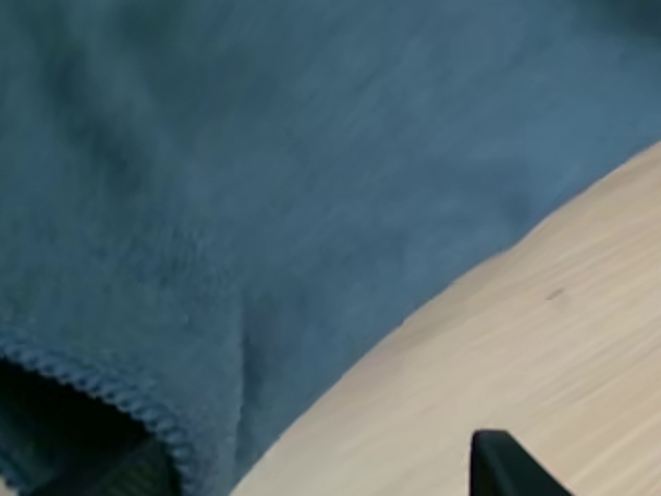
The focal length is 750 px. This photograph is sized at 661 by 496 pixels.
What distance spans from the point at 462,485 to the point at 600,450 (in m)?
0.069

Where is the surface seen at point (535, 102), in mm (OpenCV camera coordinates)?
(72, -51, 257)

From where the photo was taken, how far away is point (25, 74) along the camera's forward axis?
0.623ft

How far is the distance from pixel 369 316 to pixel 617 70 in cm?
13.4

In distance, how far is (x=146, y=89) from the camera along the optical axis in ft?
0.672

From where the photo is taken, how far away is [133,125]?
0.658 ft

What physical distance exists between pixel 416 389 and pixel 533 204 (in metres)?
0.076

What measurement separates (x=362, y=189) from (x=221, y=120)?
0.048m

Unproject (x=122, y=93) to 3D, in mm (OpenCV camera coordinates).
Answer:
(-53, -40, 200)

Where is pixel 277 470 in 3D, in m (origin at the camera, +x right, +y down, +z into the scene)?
(-0.015, 0.066, 0.222)

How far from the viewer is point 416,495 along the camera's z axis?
24.5 centimetres

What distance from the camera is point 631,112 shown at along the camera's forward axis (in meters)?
0.274

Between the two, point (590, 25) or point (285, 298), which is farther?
point (590, 25)

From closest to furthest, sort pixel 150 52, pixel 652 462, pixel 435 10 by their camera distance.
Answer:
pixel 150 52 → pixel 435 10 → pixel 652 462

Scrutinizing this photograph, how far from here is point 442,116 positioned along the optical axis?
24.1 cm

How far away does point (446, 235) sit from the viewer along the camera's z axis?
24.2cm

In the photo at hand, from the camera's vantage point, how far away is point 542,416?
270 mm

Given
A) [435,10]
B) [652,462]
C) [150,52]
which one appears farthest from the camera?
[652,462]

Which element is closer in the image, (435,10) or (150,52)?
(150,52)

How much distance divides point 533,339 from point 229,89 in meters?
0.139

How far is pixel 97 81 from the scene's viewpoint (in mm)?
197

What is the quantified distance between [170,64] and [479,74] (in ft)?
0.333

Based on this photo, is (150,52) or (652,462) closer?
(150,52)
